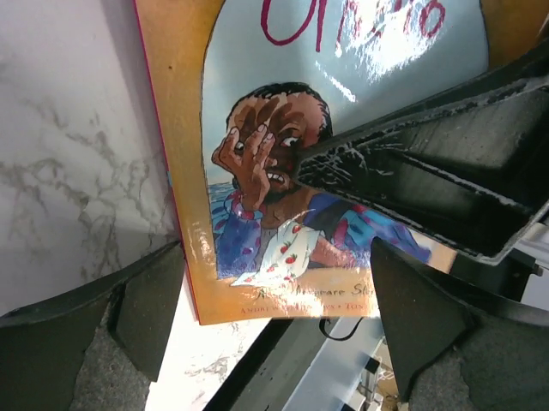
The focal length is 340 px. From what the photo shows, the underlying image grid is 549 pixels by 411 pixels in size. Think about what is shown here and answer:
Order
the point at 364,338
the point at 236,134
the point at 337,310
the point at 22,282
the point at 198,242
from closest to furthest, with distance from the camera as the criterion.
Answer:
1. the point at 22,282
2. the point at 236,134
3. the point at 198,242
4. the point at 337,310
5. the point at 364,338

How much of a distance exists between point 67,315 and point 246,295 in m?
0.108

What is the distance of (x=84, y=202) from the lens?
110 millimetres

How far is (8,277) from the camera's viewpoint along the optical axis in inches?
3.91

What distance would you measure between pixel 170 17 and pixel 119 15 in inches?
0.57

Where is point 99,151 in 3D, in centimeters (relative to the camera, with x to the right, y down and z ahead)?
(-5.8, -1.8, 10.8)

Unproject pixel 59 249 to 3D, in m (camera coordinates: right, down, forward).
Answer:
(-0.072, 0.014, 0.109)

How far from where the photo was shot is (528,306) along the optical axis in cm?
7.9

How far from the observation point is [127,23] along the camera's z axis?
10.1cm

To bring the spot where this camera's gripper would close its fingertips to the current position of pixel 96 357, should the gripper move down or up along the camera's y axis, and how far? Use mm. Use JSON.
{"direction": "down", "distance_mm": 17}

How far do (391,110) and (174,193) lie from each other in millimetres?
93

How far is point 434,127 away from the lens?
109 millimetres

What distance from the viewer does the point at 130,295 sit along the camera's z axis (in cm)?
9.7

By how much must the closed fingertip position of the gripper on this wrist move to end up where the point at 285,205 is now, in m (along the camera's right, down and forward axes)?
(0.004, -0.019, -0.001)

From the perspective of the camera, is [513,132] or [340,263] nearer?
[513,132]

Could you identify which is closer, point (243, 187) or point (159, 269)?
point (159, 269)

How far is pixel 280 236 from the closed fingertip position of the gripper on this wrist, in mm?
9

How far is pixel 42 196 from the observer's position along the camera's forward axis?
99 millimetres

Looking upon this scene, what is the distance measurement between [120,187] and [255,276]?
78 mm

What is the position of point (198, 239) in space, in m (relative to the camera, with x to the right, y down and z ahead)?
(-0.036, 0.015, 0.151)

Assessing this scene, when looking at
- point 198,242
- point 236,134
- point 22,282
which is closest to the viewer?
point 22,282

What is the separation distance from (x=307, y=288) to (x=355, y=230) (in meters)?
0.041

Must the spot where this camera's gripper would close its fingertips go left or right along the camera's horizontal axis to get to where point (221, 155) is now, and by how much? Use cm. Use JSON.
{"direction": "left", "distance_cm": 2.1}

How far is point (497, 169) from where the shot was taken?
113 mm

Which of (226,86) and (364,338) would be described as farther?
(364,338)

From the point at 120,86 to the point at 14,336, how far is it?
0.259 feet

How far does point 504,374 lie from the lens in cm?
6.1
